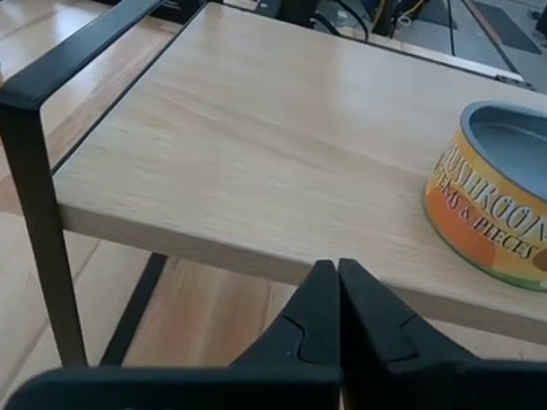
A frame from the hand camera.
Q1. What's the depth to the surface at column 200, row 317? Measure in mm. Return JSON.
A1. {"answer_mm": 282}

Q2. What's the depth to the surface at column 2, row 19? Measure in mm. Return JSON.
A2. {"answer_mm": 525}

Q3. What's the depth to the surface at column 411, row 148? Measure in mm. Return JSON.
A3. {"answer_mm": 186}

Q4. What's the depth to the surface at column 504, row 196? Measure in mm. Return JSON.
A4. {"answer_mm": 129}

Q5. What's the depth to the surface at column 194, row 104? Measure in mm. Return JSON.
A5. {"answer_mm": 180}

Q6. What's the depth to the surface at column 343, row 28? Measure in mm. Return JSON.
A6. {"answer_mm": 671}

